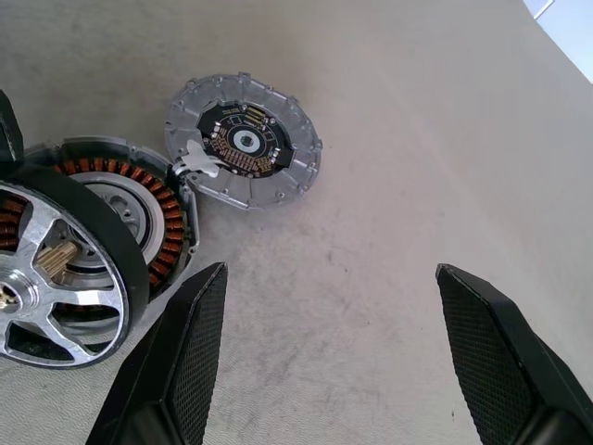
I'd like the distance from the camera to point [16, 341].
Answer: Around 13.7 centimeters
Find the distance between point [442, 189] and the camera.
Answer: Around 30.1 centimeters
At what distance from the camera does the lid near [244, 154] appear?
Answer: Around 20.8 centimeters
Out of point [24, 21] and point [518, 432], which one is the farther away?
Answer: Point [24, 21]
